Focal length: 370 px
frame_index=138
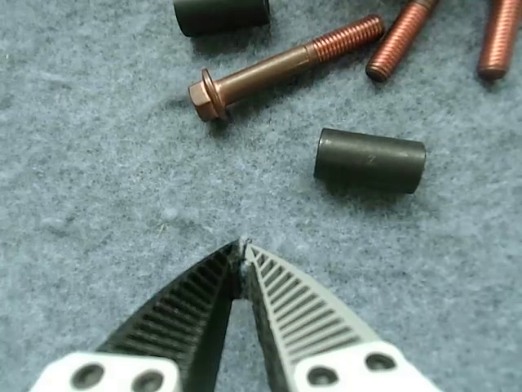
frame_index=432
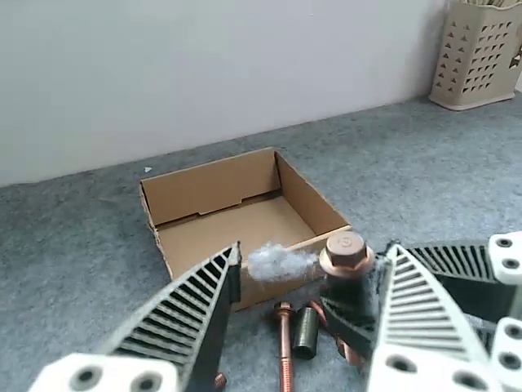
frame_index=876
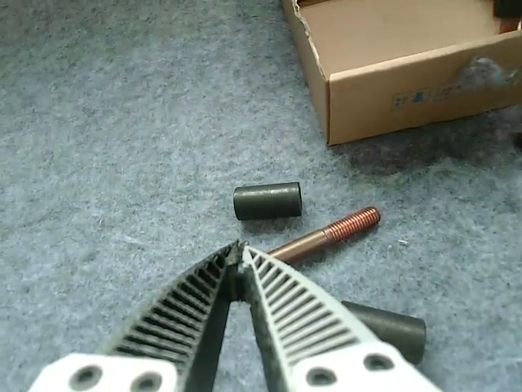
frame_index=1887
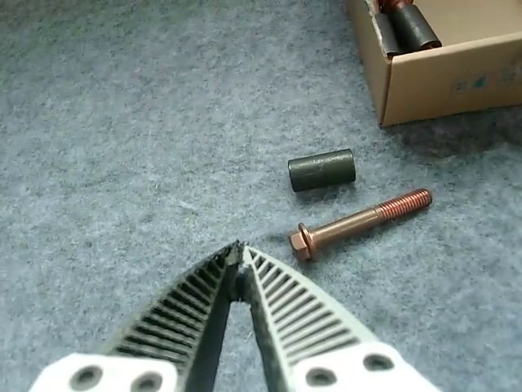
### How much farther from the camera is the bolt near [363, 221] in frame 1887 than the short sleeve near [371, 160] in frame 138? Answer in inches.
2.5 inches

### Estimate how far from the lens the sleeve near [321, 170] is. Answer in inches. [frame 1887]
7.6 inches

